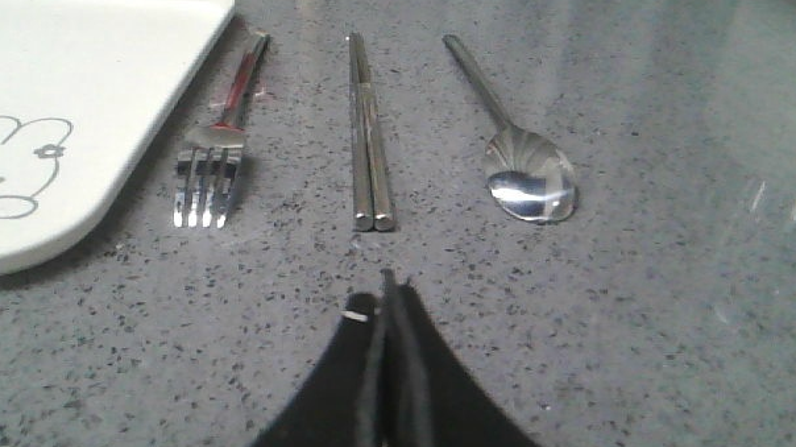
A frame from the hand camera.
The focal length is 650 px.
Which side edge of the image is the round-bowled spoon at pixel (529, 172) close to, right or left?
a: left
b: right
b
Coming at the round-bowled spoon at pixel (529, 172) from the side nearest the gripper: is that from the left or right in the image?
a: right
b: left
b
